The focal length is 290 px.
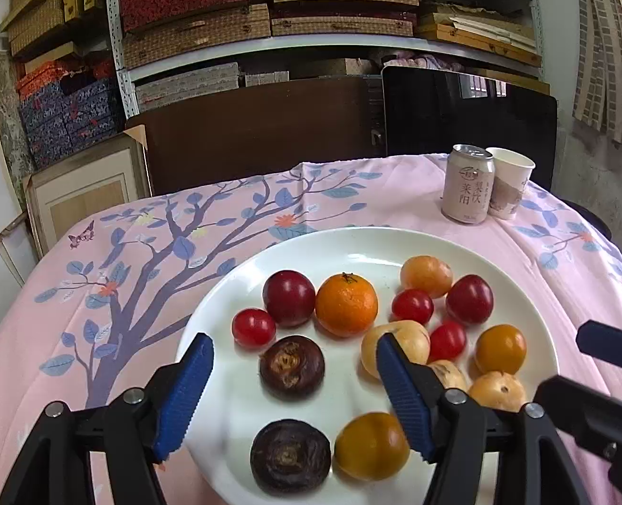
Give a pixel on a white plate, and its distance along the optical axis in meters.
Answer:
(393, 246), 0.266 meters

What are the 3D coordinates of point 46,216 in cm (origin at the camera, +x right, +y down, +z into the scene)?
(-110.1, -16.7, 84.3)

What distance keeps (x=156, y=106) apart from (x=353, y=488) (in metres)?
1.183

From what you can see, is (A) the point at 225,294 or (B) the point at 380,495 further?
(A) the point at 225,294

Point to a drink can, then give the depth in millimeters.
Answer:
(467, 189), 312 millimeters

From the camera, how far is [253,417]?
15.6 centimetres

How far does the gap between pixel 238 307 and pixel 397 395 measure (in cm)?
15.5

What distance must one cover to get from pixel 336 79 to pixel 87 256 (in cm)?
94.4

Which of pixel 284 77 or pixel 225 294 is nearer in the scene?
pixel 225 294

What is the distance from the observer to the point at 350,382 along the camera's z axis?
176mm

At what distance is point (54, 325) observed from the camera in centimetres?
22.2

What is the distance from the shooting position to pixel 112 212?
0.434 metres

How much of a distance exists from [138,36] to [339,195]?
97.4 centimetres

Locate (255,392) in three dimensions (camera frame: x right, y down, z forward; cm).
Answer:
(-3.5, 9.0, 17.1)

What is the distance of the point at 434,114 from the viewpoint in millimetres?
922

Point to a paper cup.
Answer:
(510, 182)

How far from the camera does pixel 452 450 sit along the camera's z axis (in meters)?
0.052

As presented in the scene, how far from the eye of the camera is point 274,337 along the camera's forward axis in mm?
203

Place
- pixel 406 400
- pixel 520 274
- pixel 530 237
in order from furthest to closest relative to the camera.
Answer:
pixel 530 237 → pixel 520 274 → pixel 406 400

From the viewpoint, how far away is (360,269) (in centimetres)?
26.0
